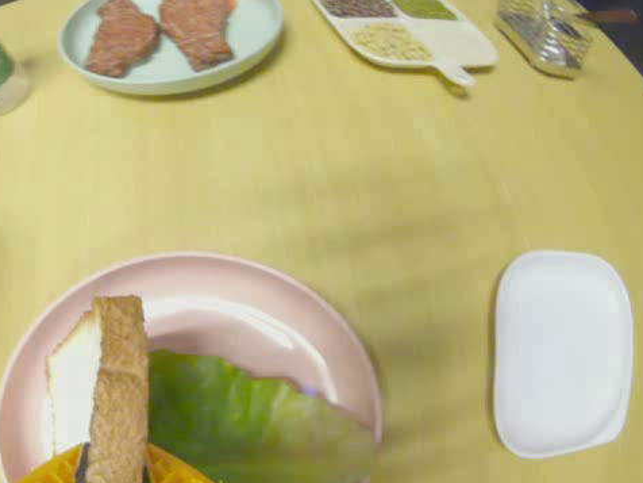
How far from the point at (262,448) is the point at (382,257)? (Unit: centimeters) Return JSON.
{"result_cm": 14.4}

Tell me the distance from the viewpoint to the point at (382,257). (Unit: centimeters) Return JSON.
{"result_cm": 27.6}

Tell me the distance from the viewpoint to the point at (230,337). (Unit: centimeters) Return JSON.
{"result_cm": 23.1}

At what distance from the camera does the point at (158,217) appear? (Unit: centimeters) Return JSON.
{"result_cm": 27.2}

